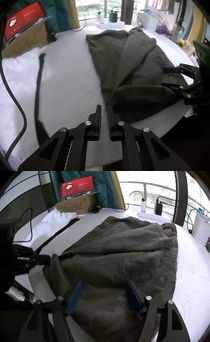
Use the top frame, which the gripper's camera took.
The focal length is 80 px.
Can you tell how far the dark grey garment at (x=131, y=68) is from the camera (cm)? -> Roughly 15.6 cm from the viewpoint.
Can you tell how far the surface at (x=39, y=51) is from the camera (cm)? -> Roughly 25.7 cm from the viewpoint.
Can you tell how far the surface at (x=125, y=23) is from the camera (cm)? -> Roughly 46.3 cm from the viewpoint.
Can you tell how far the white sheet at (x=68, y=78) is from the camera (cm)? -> Roughly 17.1 cm from the viewpoint.
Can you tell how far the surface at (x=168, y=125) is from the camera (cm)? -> Roughly 11.4 cm from the viewpoint.
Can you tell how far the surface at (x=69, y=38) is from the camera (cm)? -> Roughly 29.4 cm from the viewpoint.
